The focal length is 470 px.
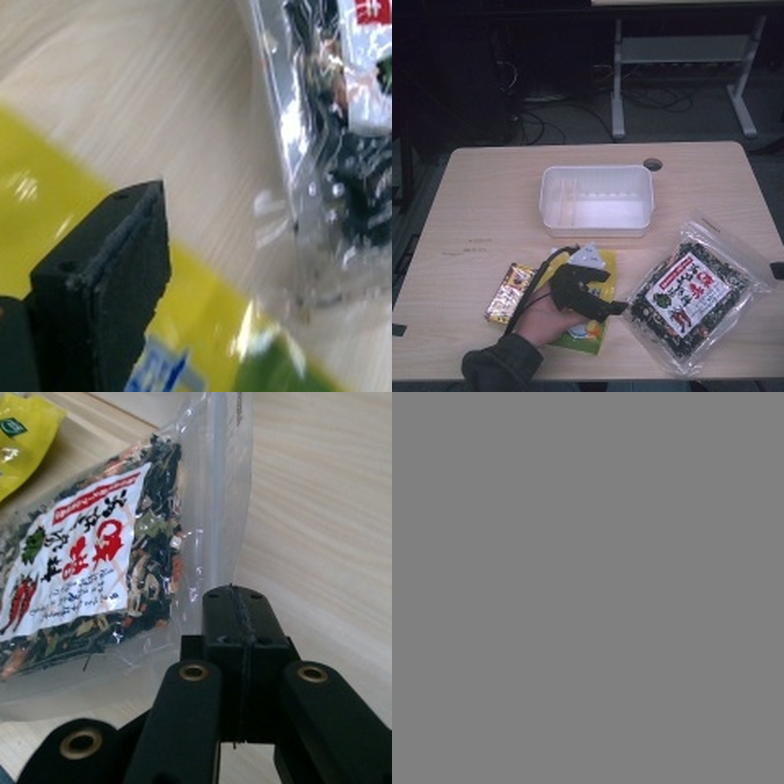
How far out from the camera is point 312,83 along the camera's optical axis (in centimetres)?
14.9

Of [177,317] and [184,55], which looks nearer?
[177,317]

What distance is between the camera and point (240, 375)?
123 mm

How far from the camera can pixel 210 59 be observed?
0.647 ft

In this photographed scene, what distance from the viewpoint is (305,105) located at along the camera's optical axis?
0.492ft

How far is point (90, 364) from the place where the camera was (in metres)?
0.071

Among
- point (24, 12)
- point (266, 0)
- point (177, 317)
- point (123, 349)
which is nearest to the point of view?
point (123, 349)

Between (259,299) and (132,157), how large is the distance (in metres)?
0.067

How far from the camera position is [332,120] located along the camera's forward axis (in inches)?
5.79

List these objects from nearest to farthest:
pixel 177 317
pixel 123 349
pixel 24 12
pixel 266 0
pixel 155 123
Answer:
pixel 123 349 → pixel 177 317 → pixel 266 0 → pixel 155 123 → pixel 24 12

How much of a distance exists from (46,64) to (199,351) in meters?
0.126

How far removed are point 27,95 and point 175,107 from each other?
0.053 meters

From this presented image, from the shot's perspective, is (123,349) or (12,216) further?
(12,216)

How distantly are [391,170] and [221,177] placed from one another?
60 millimetres

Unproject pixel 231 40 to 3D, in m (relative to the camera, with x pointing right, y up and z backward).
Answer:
(0.016, 0.067, -0.203)

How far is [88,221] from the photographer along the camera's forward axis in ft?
0.279

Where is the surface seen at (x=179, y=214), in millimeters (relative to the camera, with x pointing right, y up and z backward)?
(-5, -6, -165)

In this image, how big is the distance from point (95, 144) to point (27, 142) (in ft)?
0.136

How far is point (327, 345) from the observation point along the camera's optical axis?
145 mm

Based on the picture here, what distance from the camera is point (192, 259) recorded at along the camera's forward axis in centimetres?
14.0

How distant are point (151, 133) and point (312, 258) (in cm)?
7.5

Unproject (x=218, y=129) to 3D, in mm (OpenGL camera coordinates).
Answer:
(9, 25, -182)

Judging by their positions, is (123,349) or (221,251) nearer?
(123,349)
